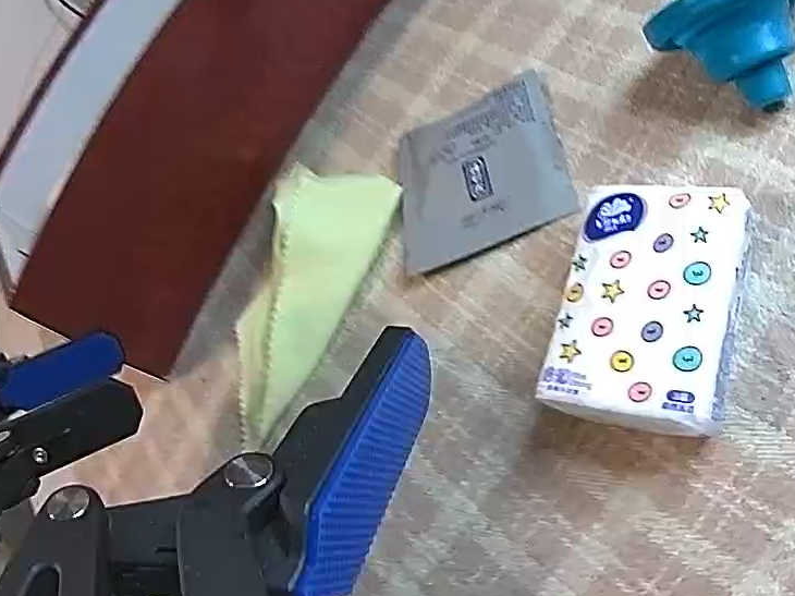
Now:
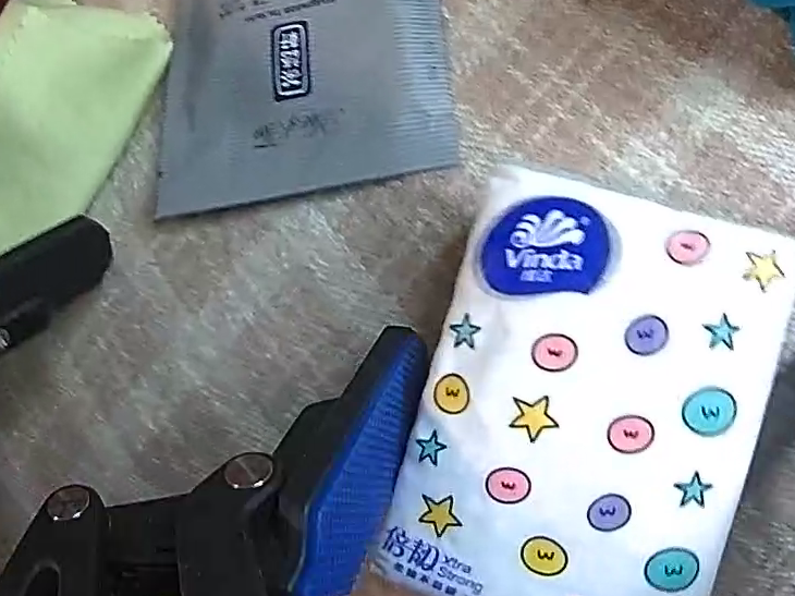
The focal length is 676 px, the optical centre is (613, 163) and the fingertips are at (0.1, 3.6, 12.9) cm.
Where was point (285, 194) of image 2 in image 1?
[484, 248]
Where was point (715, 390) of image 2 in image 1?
[699, 263]
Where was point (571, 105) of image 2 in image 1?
[634, 166]
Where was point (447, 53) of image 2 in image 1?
[564, 157]
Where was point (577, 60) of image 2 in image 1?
[634, 142]
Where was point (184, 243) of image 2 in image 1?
[426, 290]
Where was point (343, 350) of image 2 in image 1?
[527, 320]
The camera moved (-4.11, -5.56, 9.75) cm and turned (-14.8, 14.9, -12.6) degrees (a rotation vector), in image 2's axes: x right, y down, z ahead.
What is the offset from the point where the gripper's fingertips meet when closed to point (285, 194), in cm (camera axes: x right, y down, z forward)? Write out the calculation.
Match in image 1: (484, 248)
Lens distortion: large, but it has little effect on this depth
With the camera's turn undone = (484, 248) rotated by (14.8, -14.9, 12.6) degrees = (289, 18)
Disparity in y = 18 - 194 = -176 px
Pixels from centre = 18 - 163 = -145 px
Depth = (focal length * move down - pixels from centre * move ahead) / disparity = (676 * (-5.56) - (-145) * 9.75) / (-176) = (-3758.56 - (-1413.75)) / (-176) = -2344.81 / (-176) = 13.3 cm
Right of the camera: about -7.0 cm
Down from the camera: about 0.7 cm
Offset = (right, down, depth) - fingertips = (-7.0, 0.7, 13.3) - (0.1, 3.6, 12.9) = (-7.1, -2.9, 0.4) cm
Between the fingers? no
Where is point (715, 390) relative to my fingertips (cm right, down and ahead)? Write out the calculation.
Match in image 1: (699, 263)
Lens distortion: small
With the camera's turn undone = (699, 263) rotated by (14.8, -14.9, 12.6) degrees = (518, 85)
Disparity in y = 85 - 390 = -305 px
Pixels from centre = 85 - 163 = -78 px
Depth = (focal length * move down - pixels from centre * move ahead) / disparity = (676 * (-5.56) - (-78) * 9.75) / (-305) = (-3758.56 - (-760.5)) / (-305) = -2998.06 / (-305) = 9.8 cm
Right of the camera: about 1.6 cm
Down from the camera: about 3.5 cm
Offset = (right, down, depth) - fingertips = (1.6, 3.5, 9.8) - (0.1, 3.6, 12.9) = (1.5, -0.1, -3.1) cm
Between the fingers? maybe
